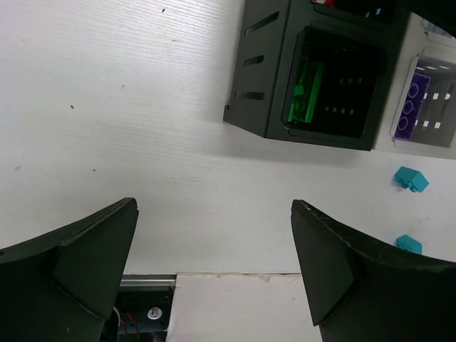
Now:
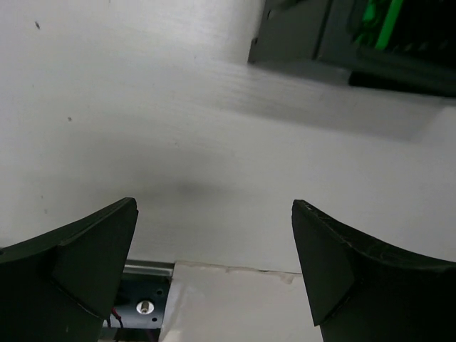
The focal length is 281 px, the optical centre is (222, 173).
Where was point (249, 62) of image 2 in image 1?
[224, 120]
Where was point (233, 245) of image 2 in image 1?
[221, 255]
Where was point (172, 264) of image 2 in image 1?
[175, 275]
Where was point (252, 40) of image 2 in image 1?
[225, 106]
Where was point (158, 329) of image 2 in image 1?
[165, 332]
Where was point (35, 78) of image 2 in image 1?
[68, 142]
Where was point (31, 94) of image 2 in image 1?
[65, 154]
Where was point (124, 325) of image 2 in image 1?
[139, 331]
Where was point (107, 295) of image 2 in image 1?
on the gripper
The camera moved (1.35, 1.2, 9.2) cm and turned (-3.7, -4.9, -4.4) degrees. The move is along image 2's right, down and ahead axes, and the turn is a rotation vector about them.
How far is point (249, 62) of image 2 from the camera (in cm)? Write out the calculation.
In image 1: (224, 120)
Lens distortion: small
Without the rotation = (224, 120) rotated by (3.7, 4.9, 4.4) degrees = (253, 102)
Shift in y = 102 - 62 = 40 px
Pixels from centre = 102 - 173 = -71 px
Depth = (focal length * move down - pixels from centre * move ahead) / shift = (281 * 1.2 - (-71) * 9.2) / 40 = (337.2 - (-653.2)) / 40 = 990.4 / 40 = 24.8 cm
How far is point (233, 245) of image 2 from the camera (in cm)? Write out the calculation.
In image 1: (221, 255)
Lens distortion: small
Without the rotation = (221, 255) rotated by (3.7, 4.9, 4.4) degrees = (239, 236)
Shift in y = 236 - 245 = -9 px, too small to triangulate
Estimated depth: about 31.1 cm
